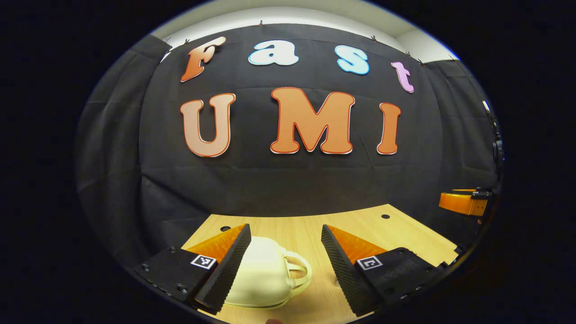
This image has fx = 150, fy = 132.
Operator: Compare the depth of the spot at (x=366, y=231) and the spot at (x=212, y=178). Which is farther?
Robot: spot at (x=212, y=178)
Operator: Are the camera and the spot at (x=212, y=115) less than 9 inches apart?
Robot: No.
Operator: How far does the spot at (x=290, y=161) lie from the point of view of this shot? Measure in inches. Digits only.
Robot: 27.6
